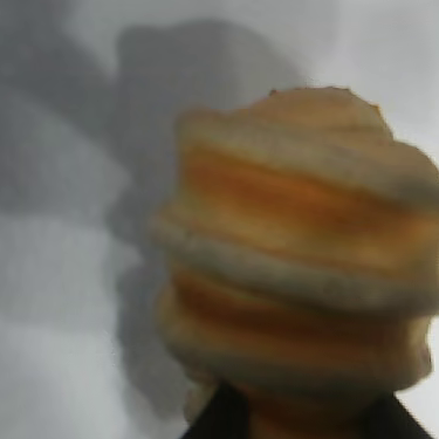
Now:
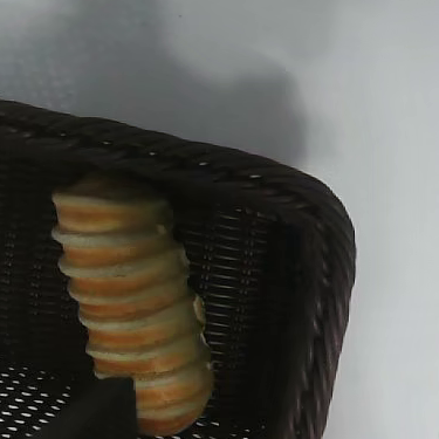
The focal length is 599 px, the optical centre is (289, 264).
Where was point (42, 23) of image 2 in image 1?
out of view
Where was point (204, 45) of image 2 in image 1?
out of view
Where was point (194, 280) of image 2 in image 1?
out of view
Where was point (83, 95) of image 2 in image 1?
out of view
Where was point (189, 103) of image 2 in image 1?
out of view
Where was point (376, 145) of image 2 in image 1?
out of view
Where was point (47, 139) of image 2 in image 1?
out of view
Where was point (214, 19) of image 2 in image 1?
out of view
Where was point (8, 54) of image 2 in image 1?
out of view
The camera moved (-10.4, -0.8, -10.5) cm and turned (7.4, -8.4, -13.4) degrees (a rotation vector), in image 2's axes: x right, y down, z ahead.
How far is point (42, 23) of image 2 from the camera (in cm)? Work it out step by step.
Same point in image 1: out of view, so can't triangulate
Depth by eye ≈ 35.3 cm
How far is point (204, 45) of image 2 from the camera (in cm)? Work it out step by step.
Same point in image 1: out of view, so can't triangulate
Depth by eye ≈ 33.4 cm
